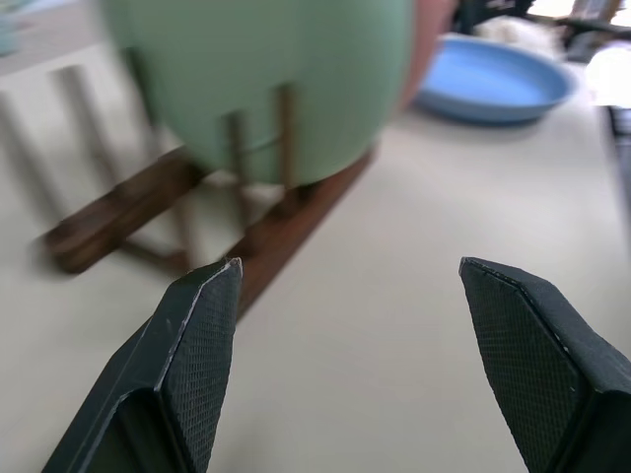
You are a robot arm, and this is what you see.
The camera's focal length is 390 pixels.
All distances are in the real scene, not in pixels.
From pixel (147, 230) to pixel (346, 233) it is 0.12m.
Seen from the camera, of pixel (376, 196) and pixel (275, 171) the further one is pixel (376, 196).
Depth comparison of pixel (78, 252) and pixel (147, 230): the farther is pixel (147, 230).
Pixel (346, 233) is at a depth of 0.25m.
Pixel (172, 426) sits 0.06m from the camera.
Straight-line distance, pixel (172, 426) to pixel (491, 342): 0.07m.
